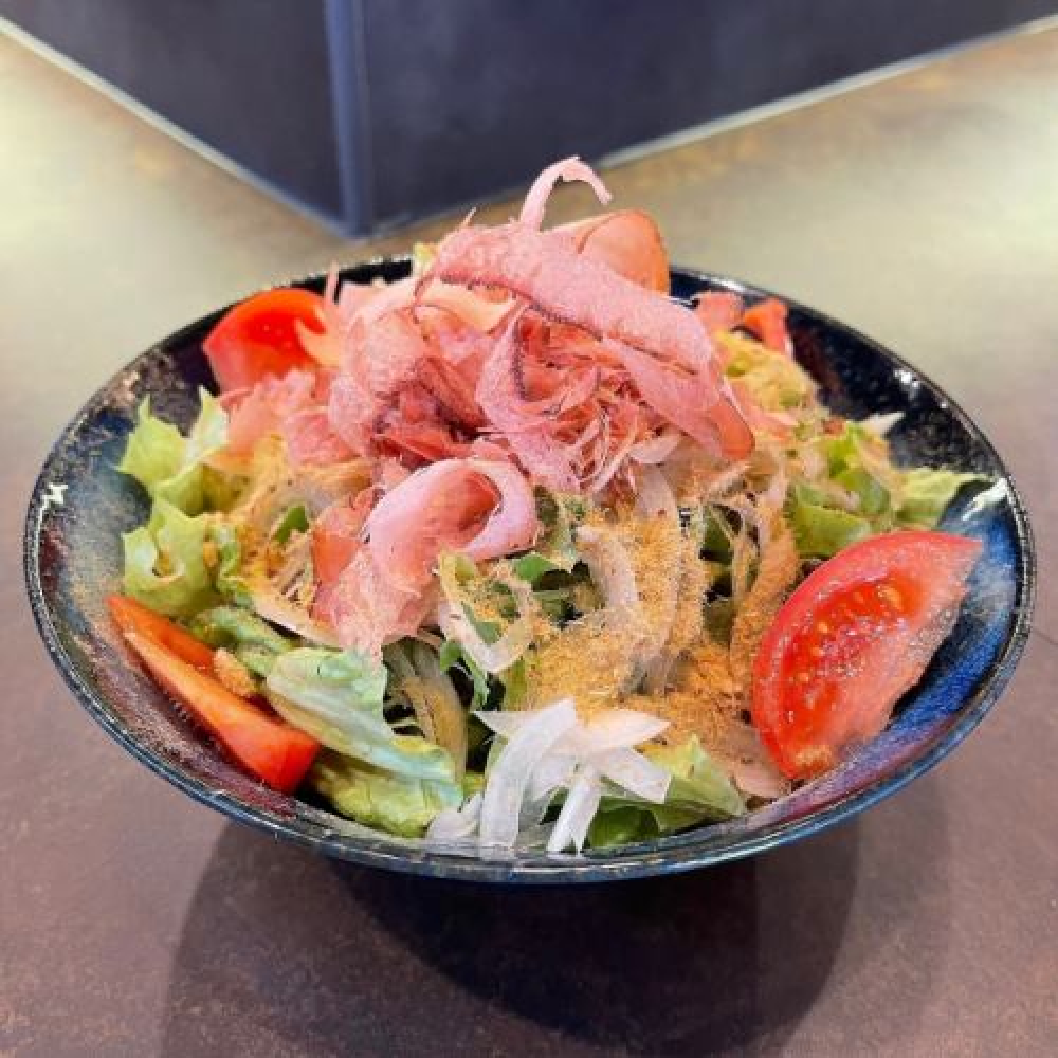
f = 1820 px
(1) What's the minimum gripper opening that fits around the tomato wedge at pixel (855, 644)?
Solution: It's about 0.031 m across.
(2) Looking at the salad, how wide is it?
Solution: About 0.177 m, judging by the image.
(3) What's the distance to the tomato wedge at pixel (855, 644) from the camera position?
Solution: It's about 0.379 m away.
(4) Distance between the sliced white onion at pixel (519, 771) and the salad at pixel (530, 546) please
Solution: 0.049 m or so.
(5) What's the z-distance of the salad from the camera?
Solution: Roughly 0.383 m.
